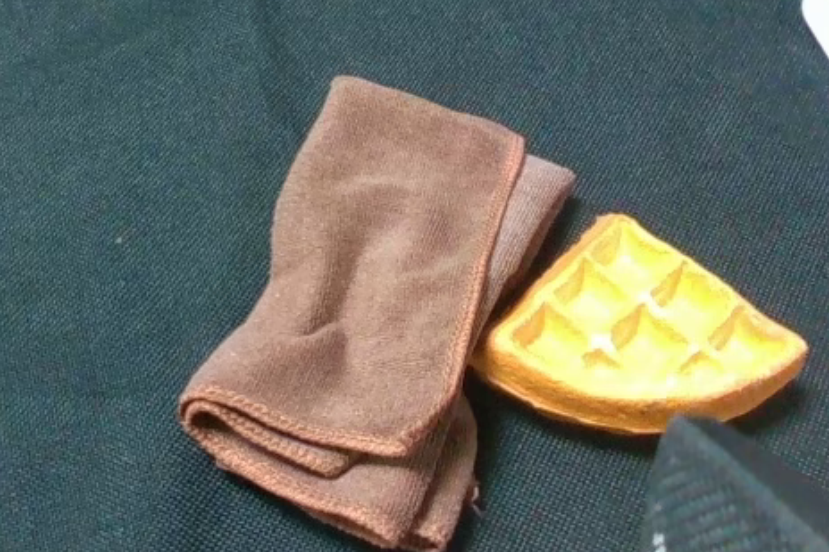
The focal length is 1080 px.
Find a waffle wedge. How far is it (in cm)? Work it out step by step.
Location: (638, 331)
Endpoints: (590, 428), (700, 265)
Size in the image = √((700 − 590)² + (428 − 265)²) = 197 px
True size ≈ 6.1 cm
Depth = focal length × true size ÷ size in the image = 1080 × 6.1 ÷ 197 = 33.4 cm
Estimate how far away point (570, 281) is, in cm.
34.3
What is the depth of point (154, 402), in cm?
33.9
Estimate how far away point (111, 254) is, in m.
0.371
